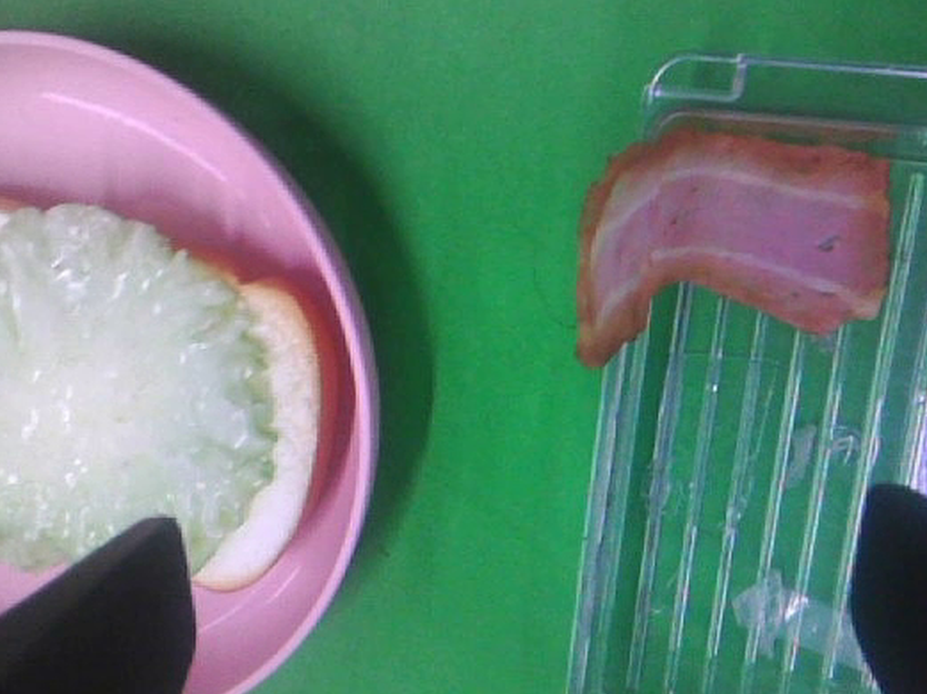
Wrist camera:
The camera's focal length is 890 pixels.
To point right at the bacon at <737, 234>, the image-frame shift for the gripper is up.
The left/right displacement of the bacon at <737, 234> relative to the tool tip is 6.4 centimeters to the right.
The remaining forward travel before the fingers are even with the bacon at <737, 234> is 12.8 centimeters.
